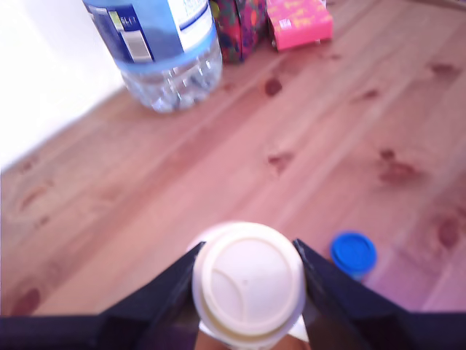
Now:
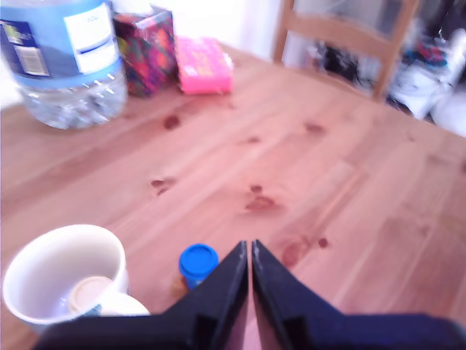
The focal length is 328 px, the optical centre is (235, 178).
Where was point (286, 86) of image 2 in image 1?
[396, 19]
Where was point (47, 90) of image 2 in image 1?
[152, 73]
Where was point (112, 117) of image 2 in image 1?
[211, 91]
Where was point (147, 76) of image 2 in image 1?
[242, 39]
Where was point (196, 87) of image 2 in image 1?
[293, 41]
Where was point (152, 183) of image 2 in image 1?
[269, 160]
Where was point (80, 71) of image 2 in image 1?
[183, 48]
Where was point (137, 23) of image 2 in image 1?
out of view
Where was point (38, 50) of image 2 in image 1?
[141, 33]
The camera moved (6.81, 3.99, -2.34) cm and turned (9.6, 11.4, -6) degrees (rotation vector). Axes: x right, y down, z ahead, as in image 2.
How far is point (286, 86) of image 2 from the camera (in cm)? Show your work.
Same point in image 1: (396, 19)
Lens distortion: small
Corrected for the turn = (396, 19) rotated by (-9.6, -11.4, 6) degrees = (325, 103)
Shift in x = 325 - 286 = 39 px
Pixels from centre = 325 - 235 = 90 px
Depth = (focal length × move right - pixels from centre × move ahead) / shift = (328 × 6.81 - 90 × (-2.34)) / 39 = (2233.68 - (-210.6)) / 39 = 2444.28 / 39 = 62.7 cm
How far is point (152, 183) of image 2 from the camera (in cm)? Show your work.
Same point in image 1: (269, 160)
Lens distortion: small
Corrected for the turn = (269, 160) rotated by (-9.6, -11.4, 6) degrees = (202, 215)
Shift in x = 202 - 152 = 50 px
Pixels from centre = 202 - 235 = -33 px
Depth = (focal length × move right - pixels from centre × move ahead) / shift = (328 × 6.81 - (-33) × (-2.34)) / 50 = (2233.68 - 77.22) / 50 = 2156.46 / 50 = 43.1 cm
